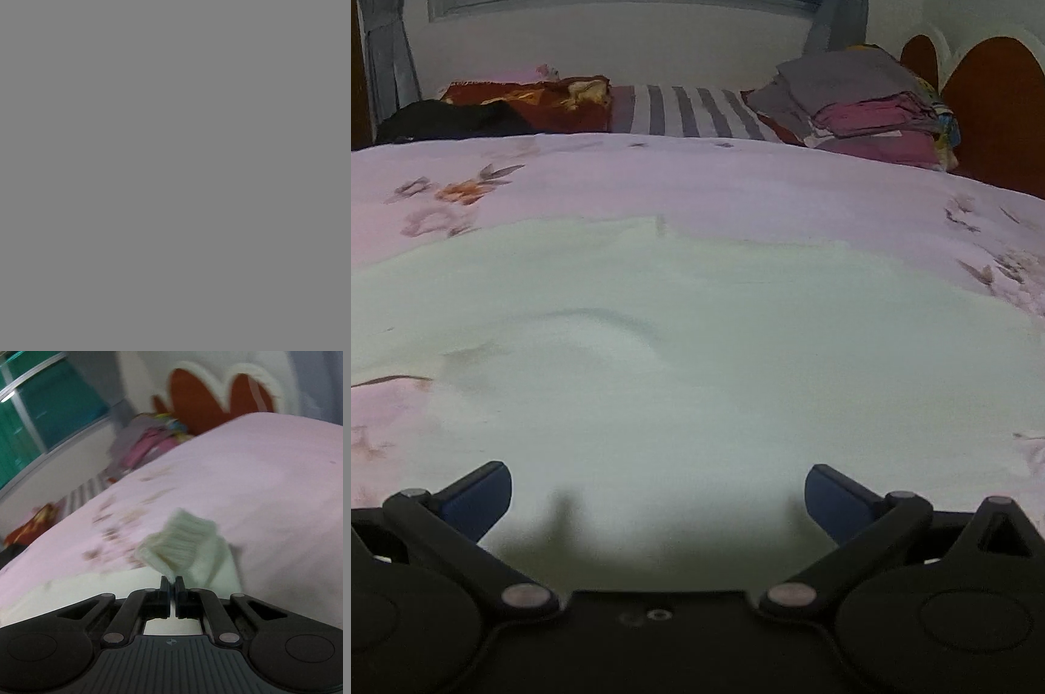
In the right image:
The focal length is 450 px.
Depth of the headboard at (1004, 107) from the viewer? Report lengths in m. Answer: Looks like 1.019 m.
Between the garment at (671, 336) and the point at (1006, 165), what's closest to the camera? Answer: The garment at (671, 336), by the look of it.
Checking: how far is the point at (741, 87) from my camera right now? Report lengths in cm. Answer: Looks like 163.3 cm.
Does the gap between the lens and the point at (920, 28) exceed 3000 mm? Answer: No.
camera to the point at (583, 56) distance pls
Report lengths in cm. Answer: About 146.5 cm.
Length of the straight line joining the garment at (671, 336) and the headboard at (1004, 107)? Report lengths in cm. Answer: Straight line: 145.0 cm.
